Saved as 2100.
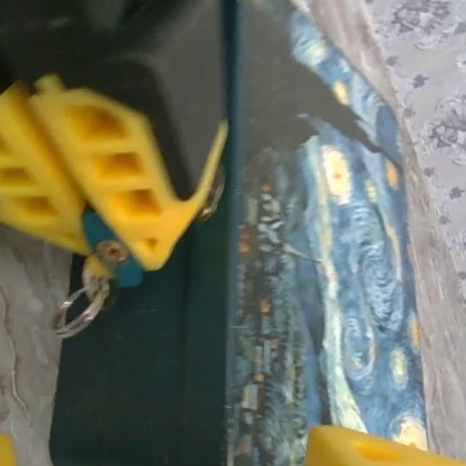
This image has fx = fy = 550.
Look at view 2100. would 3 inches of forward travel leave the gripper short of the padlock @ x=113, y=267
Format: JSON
{"estimate": false}
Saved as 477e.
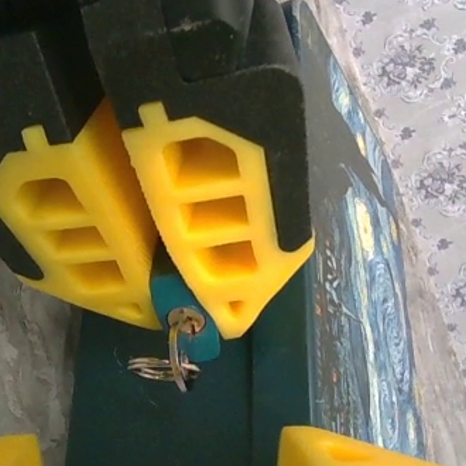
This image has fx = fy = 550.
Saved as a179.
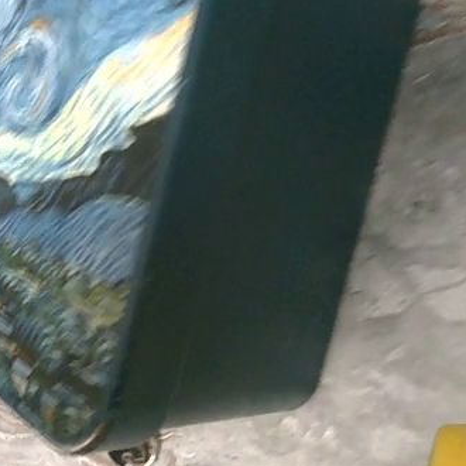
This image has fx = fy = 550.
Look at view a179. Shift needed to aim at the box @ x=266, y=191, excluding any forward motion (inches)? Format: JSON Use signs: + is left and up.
{"left_in": -0.8, "up_in": 1.4}
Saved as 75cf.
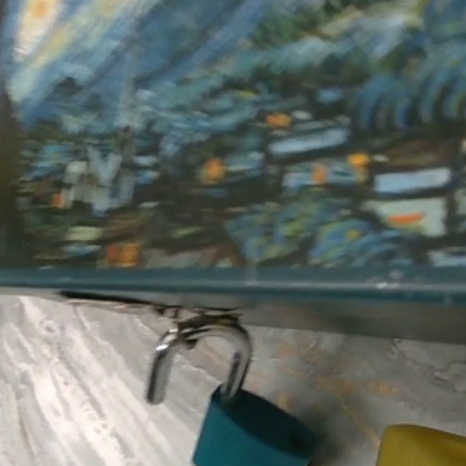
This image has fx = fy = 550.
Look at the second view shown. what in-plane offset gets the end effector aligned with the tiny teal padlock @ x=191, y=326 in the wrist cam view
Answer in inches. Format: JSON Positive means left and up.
{"left_in": -0.3, "up_in": 0.2}
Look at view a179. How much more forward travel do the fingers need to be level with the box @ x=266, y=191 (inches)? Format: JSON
{"estimate_in": 1.4}
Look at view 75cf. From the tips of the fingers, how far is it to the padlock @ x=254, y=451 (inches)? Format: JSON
{"estimate_in": 1.2}
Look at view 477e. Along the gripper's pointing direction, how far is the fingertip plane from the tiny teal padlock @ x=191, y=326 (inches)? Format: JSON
{"estimate_in": 1.2}
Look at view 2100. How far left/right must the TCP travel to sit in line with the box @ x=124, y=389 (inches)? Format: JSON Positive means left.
{"left_in": 0.4}
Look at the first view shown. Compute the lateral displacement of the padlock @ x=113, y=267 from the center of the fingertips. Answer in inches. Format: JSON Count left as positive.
{"left_in": 0.5}
